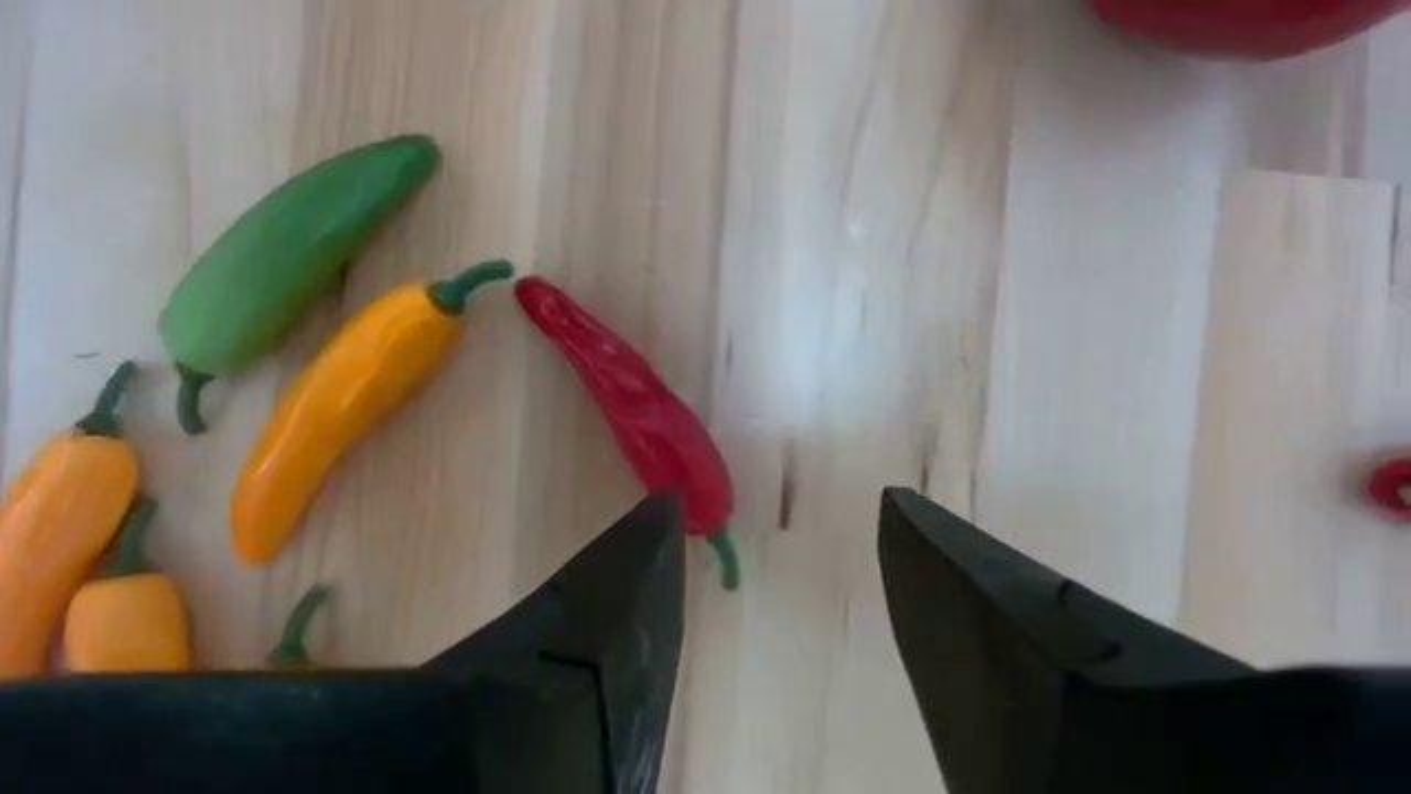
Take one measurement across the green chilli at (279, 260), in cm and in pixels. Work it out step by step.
Physical size ≈ 5.3 cm
Opposite edges: (176, 370), (400, 135)
Size in the image = √((400 - 176)² + (370 - 135)²) = 325 px
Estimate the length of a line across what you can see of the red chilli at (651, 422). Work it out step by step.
Physical size ≈ 5.6 cm
Opposite edges: (559, 287), (733, 542)
Size in the image = √((733 - 559)² + (542 - 287)²) = 309 px
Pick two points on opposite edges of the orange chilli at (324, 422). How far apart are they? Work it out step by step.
Physical size ≈ 5.6 cm
Opposite edges: (232, 528), (451, 278)
Size in the image = √((451 - 232)² + (528 - 278)²) = 332 px
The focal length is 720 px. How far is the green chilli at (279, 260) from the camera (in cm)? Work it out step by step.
Distance = focal length × physical size / size in the image = 720 × 5.3 / 325 = 11.7 cm
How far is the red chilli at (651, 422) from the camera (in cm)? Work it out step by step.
Distance = focal length × physical size / size in the image = 720 × 5.6 / 309 = 13.0 cm
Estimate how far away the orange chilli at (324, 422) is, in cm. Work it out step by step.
Distance = focal length × physical size / size in the image = 720 × 5.6 / 332 = 12.1 cm
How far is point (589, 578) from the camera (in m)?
0.075
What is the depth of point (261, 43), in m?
0.125
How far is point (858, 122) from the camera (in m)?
0.134
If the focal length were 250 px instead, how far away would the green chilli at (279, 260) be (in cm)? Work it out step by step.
Distance = focal length × physical size / size in the image = 250 × 5.3 / 325 = 4.1 cm
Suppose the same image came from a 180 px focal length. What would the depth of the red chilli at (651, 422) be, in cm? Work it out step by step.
Distance = focal length × physical size / size in the image = 180 × 5.6 / 309 = 3.3 cm
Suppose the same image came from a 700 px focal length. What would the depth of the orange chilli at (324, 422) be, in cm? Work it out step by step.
Distance = focal length × physical size / size in the image = 700 × 5.6 / 332 = 11.8 cm
